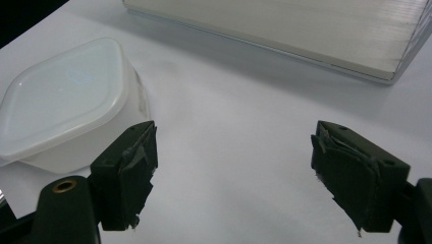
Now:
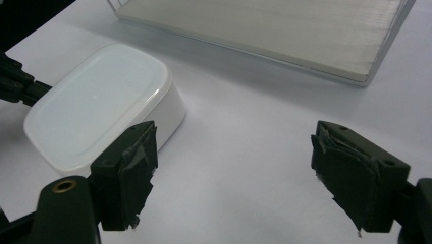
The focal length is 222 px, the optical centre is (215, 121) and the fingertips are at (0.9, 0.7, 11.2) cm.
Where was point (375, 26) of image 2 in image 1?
[402, 21]
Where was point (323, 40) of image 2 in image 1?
[345, 34]
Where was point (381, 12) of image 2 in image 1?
[409, 6]
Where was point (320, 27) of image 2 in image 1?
[341, 22]
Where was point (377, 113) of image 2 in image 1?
[403, 113]
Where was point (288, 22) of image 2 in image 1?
[307, 16]
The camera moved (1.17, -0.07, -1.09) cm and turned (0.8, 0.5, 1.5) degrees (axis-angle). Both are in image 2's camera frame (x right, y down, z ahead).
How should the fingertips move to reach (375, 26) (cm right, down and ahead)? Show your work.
Match in image 1: (402, 21)
Lens distortion: small
With the camera's turn undone = (402, 21) rotated by (-0.8, -0.5, -1.5) degrees = (395, 21)
Parallax in x = 395 - 375 = 20 px
Pixels from centre = 395 - 215 = 180 px
Depth = (focal length × move right - pixels from centre × move ahead) / parallax = (222 × 1.17 - 180 × (-1.09)) / 20 = (259.74 - (-196.2)) / 20 = 455.94 / 20 = 22.8 cm
Right of the camera ≈ 16.6 cm
Down from the camera ≈ -9.9 cm
From the fingertips = (right, down, depth) - fingertips = (16.6, -9.9, 22.8) - (0.9, 0.7, 11.2) = (15.7, -10.6, 11.6) cm
Between the fingers? no
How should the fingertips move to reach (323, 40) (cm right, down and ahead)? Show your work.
Match in image 1: (345, 34)
Lens distortion: small
With the camera's turn undone = (345, 34) rotated by (-0.8, -0.5, -1.5) degrees = (339, 35)
Parallax in x = 339 - 323 = 16 px
Pixels from centre = 339 - 215 = 124 px
Depth = (focal length × move right - pixels from centre × move ahead) / parallax = (222 × 1.17 - 124 × (-1.09)) / 16 = (259.74 - (-135.16)) / 16 = 394.9 / 16 = 24.7 cm
Right of the camera ≈ 12.1 cm
Down from the camera ≈ -9.2 cm
From the fingertips = (right, down, depth) - fingertips = (12.1, -9.2, 24.7) - (0.9, 0.7, 11.2) = (11.2, -9.9, 13.5) cm
Between the fingers? no
